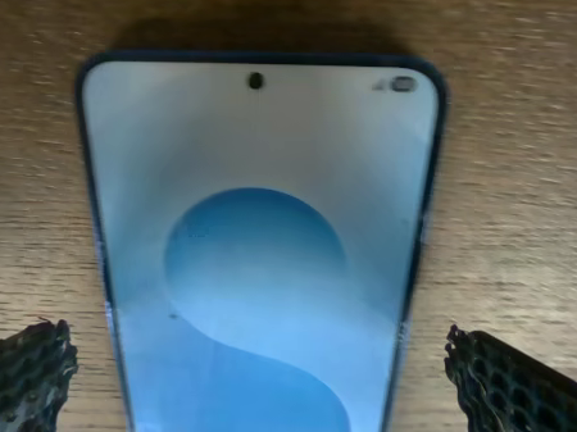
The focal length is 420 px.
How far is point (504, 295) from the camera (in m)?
0.110
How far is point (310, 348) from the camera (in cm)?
10.8
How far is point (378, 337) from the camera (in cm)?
10.5
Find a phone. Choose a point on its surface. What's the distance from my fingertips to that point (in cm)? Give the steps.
Where the fingertips would meet: pixel (265, 349), depth ≈ 9.5 cm
Phone: pixel (262, 151), depth ≈ 8.9 cm
Forward = object depth − fingertip depth = 8.9 − 9.5 = -0.6 cm
Right of the fingertips ≈ -0.1 cm
Down from the fingertips ≈ -4.4 cm
Straight-line distance = √(forward² + right² + down²) = √((-0.6)² + (-0.1)² + (-4.4)²) = 4.4 cm
